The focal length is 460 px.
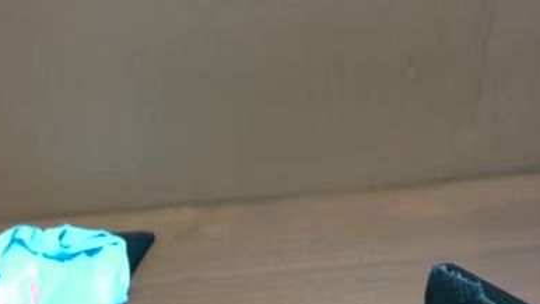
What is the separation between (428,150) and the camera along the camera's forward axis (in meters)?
0.69

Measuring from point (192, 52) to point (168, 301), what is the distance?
0.996 feet

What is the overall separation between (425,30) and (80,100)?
46.5 centimetres

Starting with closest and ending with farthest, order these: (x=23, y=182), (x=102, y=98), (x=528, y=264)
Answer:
(x=528, y=264), (x=102, y=98), (x=23, y=182)

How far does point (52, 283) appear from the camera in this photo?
50.5cm

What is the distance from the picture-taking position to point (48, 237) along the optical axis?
1.898 feet

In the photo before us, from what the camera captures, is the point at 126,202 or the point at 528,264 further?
the point at 126,202

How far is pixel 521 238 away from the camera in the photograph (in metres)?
0.60

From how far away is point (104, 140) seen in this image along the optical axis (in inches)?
24.53

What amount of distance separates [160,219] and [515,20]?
0.55 m

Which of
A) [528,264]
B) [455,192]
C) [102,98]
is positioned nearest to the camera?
[528,264]

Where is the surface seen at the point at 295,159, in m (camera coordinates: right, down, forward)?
(0.035, 0.009, 0.673)

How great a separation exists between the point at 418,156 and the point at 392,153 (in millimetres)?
40

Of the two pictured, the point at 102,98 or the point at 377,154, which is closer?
the point at 102,98

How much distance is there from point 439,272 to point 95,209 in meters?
0.66

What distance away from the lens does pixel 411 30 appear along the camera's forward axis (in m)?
0.60

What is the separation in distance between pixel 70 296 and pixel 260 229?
258 millimetres

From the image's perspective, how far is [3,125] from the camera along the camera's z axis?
59.3 centimetres

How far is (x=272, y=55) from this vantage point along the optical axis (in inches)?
23.26

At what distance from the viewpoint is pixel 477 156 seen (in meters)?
0.71

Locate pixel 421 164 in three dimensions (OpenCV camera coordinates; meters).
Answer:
(0.220, 0.017, 0.705)

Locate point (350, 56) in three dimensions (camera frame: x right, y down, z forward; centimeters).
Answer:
(10.3, -12.5, 60.6)

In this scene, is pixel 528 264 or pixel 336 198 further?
pixel 336 198
